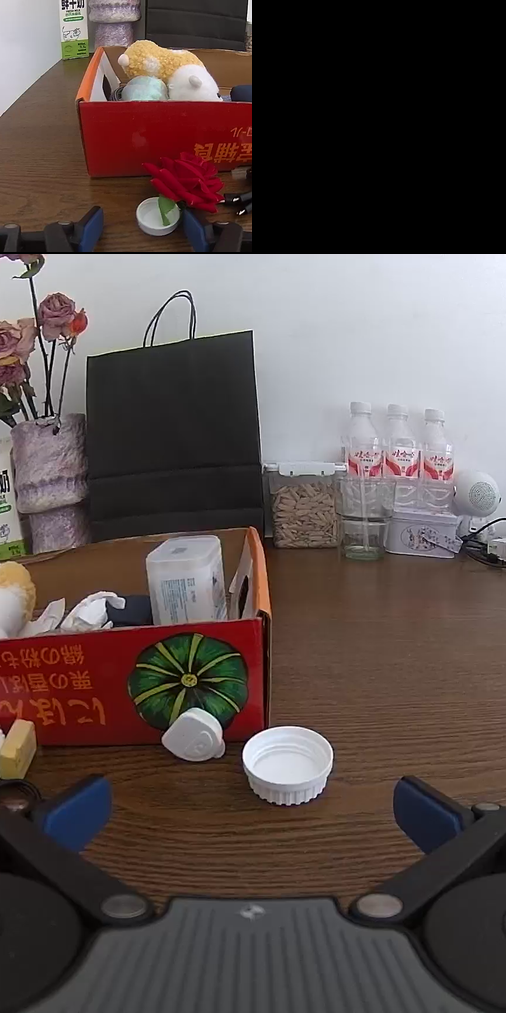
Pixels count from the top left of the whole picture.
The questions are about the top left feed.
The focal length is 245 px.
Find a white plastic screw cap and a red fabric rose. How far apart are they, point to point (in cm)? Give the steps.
White plastic screw cap: at (158, 216), depth ≈ 16.0 cm
Red fabric rose: at (186, 182), depth ≈ 14.7 cm
Gap in the image plane ≈ 2.9 cm
Depth gap = 16.0 − 14.7 = 1.3 cm
Distance = √(gap in the image plane² + depth gap²) = √(2.9² + 1.3²) = 3.2 cm
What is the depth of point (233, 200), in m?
0.167
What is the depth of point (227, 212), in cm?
17.7
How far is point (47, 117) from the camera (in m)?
0.307
